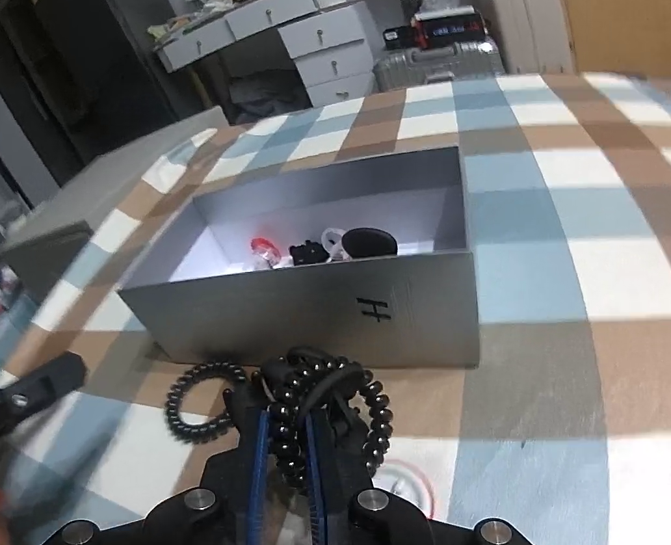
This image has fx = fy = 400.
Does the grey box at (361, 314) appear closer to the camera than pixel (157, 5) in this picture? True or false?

true

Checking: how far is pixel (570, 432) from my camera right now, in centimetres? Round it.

13

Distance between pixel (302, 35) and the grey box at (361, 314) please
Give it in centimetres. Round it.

168

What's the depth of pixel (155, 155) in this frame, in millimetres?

544

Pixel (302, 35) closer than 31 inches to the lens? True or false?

false

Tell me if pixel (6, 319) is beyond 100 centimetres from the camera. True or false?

false

